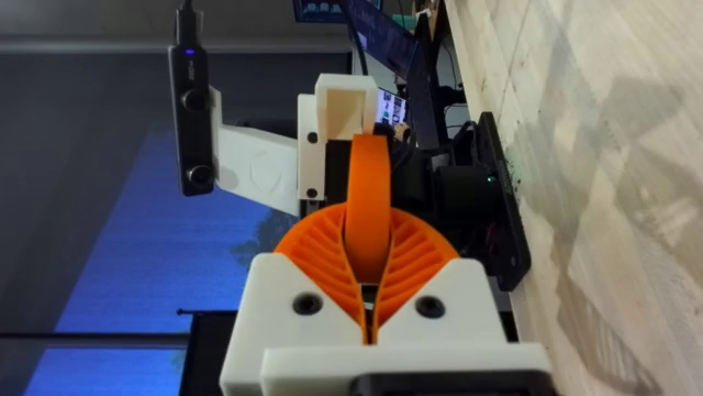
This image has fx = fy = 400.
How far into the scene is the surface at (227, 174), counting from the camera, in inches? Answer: Roughly 12.5 in from the viewpoint.
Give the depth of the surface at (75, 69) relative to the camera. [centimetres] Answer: I'd say 186.3 cm.
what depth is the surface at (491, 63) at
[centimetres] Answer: I'd say 43.8 cm.
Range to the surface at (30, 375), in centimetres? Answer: The surface at (30, 375) sits about 147.4 cm away.
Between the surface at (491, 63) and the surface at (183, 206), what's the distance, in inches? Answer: That's roughly 59.2 in.
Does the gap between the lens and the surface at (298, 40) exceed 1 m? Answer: yes
